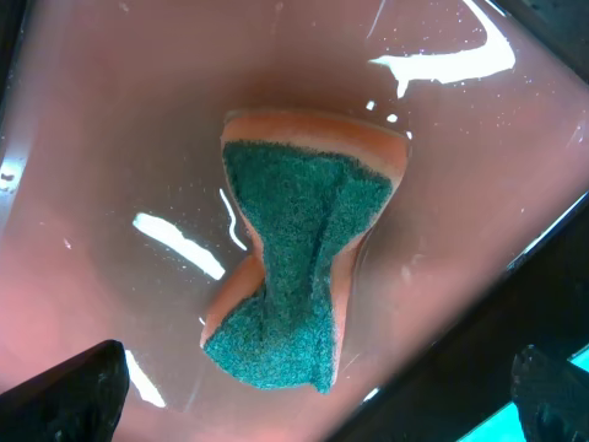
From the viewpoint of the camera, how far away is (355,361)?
172mm

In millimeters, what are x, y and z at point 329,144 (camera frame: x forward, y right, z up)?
(100, 9, 19)

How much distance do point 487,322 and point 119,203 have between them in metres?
0.141

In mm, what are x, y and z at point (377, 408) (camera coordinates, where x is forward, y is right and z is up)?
(176, 37, -84)

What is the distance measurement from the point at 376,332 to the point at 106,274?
0.357ft

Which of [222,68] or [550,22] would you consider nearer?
[550,22]

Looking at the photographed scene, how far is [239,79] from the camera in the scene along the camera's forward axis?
11.9 cm

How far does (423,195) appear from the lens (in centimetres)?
13.3

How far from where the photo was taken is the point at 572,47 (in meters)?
0.099

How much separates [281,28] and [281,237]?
0.058m

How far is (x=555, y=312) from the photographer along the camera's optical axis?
125 millimetres

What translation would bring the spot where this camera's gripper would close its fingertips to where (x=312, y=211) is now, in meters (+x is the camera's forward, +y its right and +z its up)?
(0.009, -0.001, 0.036)

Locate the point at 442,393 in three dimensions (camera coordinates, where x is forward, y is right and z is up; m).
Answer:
(0.150, 0.057, -0.067)

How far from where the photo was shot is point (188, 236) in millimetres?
147

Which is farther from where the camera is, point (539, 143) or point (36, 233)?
point (36, 233)

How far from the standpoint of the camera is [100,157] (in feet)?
0.439

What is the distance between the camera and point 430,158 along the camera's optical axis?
0.416 feet

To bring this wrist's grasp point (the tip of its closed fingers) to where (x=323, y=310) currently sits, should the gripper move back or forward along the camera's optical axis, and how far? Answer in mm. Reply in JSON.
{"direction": "forward", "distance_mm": 25}

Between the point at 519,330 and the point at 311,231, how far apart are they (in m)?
0.086

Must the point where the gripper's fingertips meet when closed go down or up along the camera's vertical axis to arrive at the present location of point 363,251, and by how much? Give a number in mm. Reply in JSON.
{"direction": "up", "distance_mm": 23}

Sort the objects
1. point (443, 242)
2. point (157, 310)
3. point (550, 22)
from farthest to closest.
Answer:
point (157, 310) → point (443, 242) → point (550, 22)

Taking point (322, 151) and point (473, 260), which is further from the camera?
point (473, 260)

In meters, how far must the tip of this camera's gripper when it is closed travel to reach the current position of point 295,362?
0.039

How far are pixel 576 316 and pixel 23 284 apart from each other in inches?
7.80

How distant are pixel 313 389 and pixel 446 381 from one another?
61 millimetres

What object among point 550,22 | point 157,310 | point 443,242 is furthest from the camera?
point 157,310

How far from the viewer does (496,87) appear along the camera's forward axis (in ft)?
0.377
